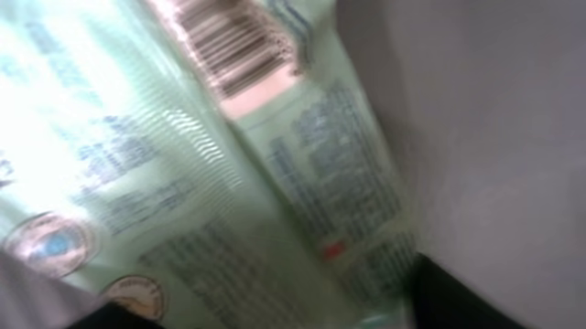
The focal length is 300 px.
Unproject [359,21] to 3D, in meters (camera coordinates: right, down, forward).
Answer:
(0.020, -0.044, 0.090)

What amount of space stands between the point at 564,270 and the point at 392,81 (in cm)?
9.3

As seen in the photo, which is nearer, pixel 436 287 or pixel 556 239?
pixel 436 287

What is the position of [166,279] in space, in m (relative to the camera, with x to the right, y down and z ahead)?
(-0.033, 0.029, 0.076)

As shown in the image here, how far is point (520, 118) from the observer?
96 mm

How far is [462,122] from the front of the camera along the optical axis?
0.316 feet

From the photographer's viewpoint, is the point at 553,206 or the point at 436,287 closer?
the point at 436,287

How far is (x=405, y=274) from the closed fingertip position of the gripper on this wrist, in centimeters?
3.4

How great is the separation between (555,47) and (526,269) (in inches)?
2.98

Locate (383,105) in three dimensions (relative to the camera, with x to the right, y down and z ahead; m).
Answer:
(0.028, -0.019, 0.095)

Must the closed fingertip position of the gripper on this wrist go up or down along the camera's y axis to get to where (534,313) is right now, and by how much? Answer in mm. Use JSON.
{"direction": "down", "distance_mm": 21}

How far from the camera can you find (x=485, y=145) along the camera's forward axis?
98mm

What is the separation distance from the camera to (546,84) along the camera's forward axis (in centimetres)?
9.4

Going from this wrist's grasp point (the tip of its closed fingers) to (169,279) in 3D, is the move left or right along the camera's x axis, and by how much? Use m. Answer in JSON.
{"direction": "left", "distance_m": 0.031}

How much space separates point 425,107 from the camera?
0.312 feet

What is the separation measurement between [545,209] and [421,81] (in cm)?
6.3

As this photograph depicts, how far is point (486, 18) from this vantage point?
0.091 m

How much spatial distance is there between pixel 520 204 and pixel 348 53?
0.079 meters

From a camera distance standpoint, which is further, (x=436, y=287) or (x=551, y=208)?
(x=551, y=208)

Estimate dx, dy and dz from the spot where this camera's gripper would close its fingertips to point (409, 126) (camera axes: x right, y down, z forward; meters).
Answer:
(0.038, -0.046, 0.001)

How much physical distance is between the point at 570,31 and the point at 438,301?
92mm

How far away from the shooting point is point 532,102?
9.5cm

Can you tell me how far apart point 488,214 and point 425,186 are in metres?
0.025

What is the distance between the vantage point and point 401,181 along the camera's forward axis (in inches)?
3.91

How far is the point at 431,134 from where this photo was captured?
9.7 cm
